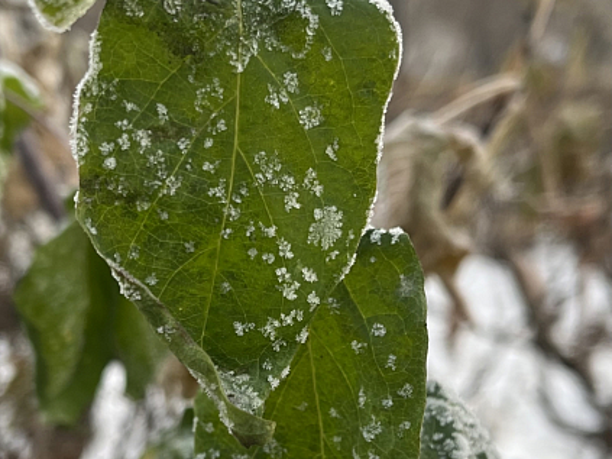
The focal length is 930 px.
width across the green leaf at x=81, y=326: 2.3 centimetres.
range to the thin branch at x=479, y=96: 25.8 centimetres.
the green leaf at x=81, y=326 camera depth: 19.2 centimetres.
